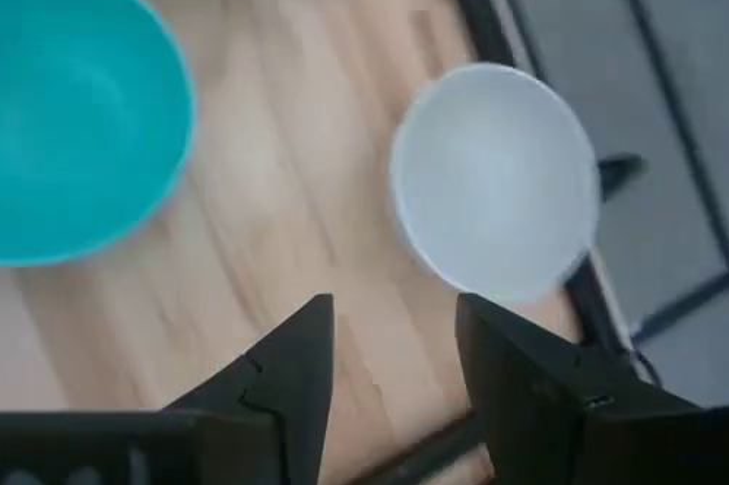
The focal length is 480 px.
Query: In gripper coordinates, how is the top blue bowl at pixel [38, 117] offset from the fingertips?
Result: 189 mm left / 21 mm up / 177 mm forward
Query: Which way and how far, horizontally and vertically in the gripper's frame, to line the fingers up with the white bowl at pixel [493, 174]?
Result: 93 mm right / 29 mm down
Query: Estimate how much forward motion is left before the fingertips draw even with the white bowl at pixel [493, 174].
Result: 242 mm
